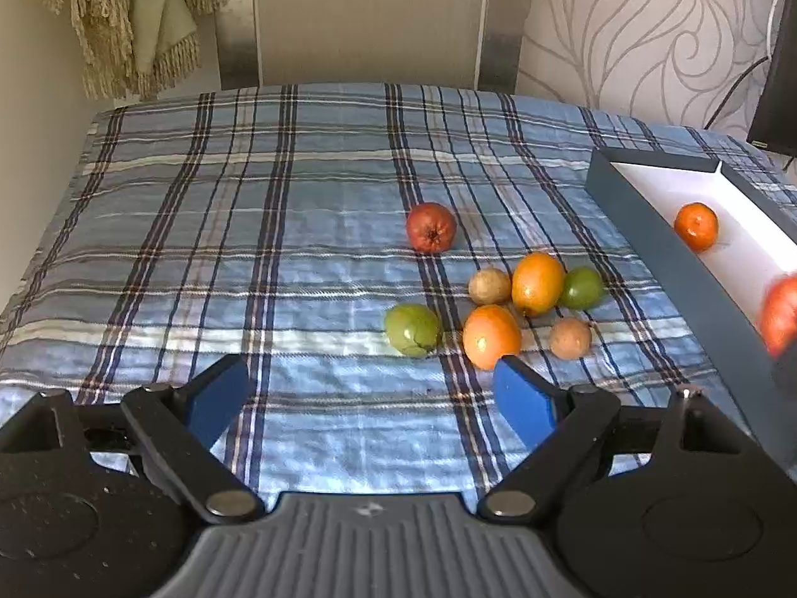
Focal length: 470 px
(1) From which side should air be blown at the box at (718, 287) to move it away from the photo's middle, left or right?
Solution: left
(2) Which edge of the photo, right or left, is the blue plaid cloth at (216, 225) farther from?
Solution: right
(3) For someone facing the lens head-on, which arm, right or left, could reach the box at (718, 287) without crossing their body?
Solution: left
